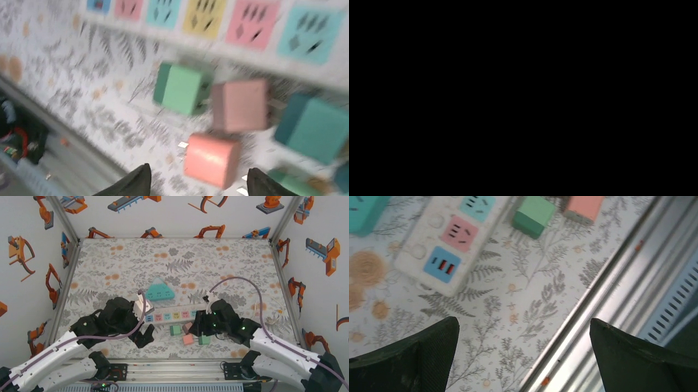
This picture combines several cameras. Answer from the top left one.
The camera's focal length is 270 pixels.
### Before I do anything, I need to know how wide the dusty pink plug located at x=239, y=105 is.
~45 millimeters

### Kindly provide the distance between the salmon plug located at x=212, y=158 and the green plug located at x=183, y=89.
~65 millimeters

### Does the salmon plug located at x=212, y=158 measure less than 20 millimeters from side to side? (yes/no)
No

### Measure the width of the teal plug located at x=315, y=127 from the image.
~45 millimeters

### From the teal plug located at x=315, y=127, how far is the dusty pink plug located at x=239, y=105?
~58 millimeters

